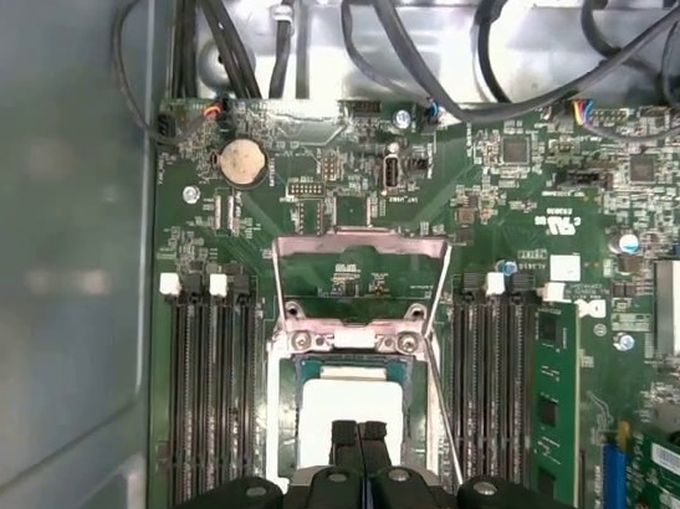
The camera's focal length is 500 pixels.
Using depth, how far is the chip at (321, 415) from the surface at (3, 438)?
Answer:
Approximately 11.8 cm
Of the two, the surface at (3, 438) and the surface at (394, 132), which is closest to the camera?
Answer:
The surface at (3, 438)
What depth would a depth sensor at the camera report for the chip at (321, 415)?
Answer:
Approximately 21.0 cm
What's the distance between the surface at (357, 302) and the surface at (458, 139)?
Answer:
Approximately 8.6 cm
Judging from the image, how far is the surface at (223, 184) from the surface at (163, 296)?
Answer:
Approximately 5.6 cm
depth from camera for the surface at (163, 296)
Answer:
Approximately 21.6 cm
